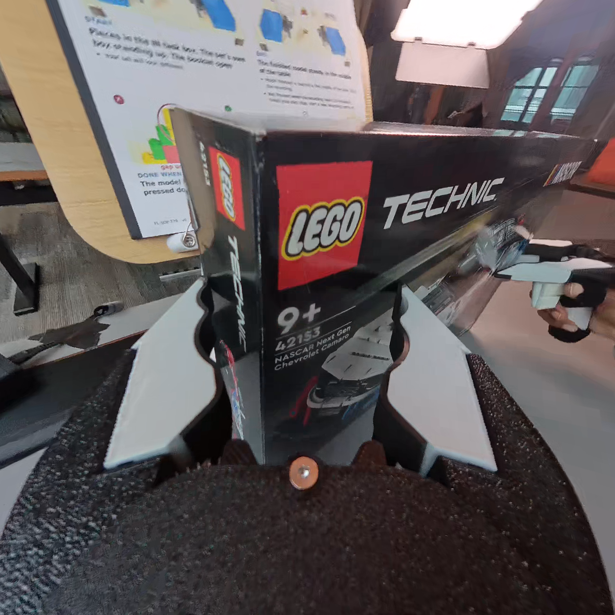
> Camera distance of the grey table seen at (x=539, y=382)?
13.6 inches.
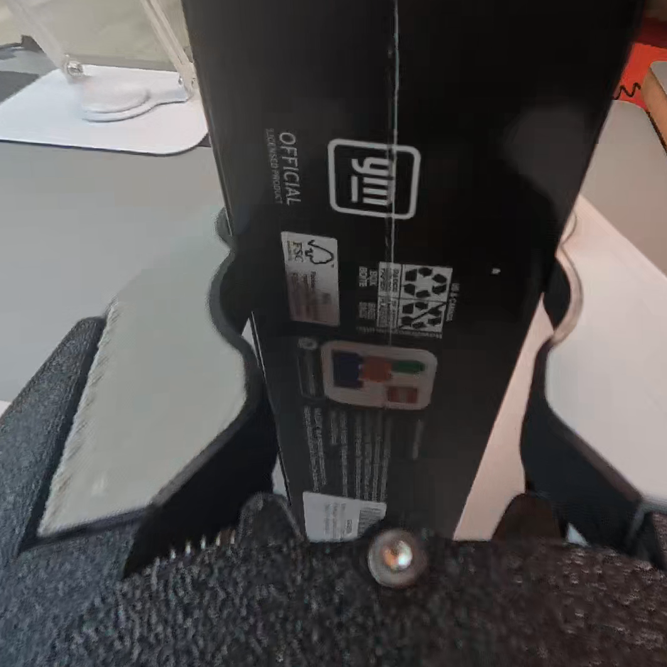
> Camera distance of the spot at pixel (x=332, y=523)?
7.7 inches.
